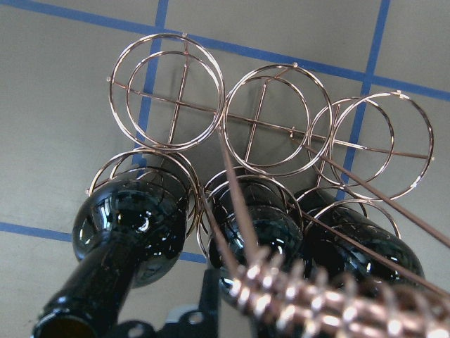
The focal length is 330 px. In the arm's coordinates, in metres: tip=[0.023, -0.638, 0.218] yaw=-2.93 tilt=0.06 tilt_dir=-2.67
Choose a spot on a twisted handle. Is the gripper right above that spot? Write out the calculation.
Twisted handle: pixel (316, 299)
Going straight down, the gripper lands at: (250, 286)
Error right in the image ≈ 0.024 m
Error up in the image ≈ 0.007 m (measured in the arm's xy plane; from this camera angle, the point appears below the landing spot)
Image right, in the arm's axes = (cos(yaw), sin(yaw)) = (cos(-2.93), sin(-2.93)) = (-0.978, -0.210)
Image up, in the arm's axes = (-sin(yaw), cos(yaw)) = (0.210, -0.978)
Move = error right · image right + error up · image up = 0.024 · (-0.978, -0.210) + 0.007 · (0.210, -0.978) = (-0.022, -0.012) m
Target = tip + move = (0.023, -0.638) + (-0.022, -0.012) = (0.001, -0.650) m
Length of the move = √((-0.022)² + (-0.012)²) = 0.025 m
Lined up (within 0.02 m)? 0.025 ≥ 0.02, so no
